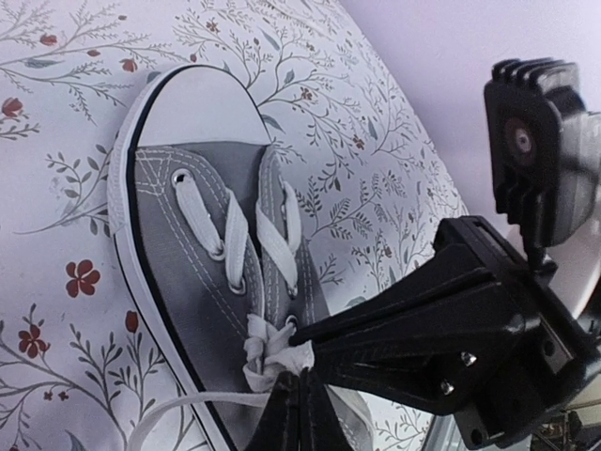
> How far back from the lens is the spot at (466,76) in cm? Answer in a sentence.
The estimated depth of the spot at (466,76) from the camera is 46.7cm.
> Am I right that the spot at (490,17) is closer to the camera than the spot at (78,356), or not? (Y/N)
N
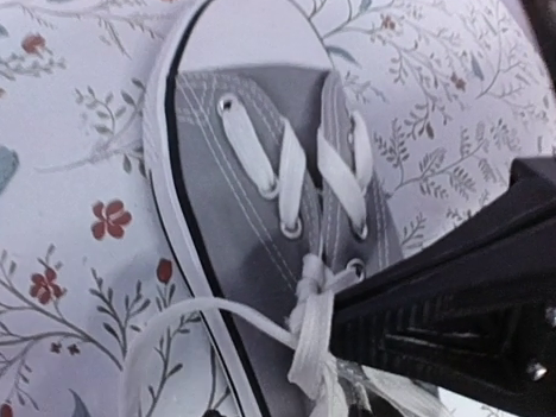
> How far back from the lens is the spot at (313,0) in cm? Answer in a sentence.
The estimated depth of the spot at (313,0) from the camera is 24.6cm.
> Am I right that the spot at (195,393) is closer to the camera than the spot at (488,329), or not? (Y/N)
N
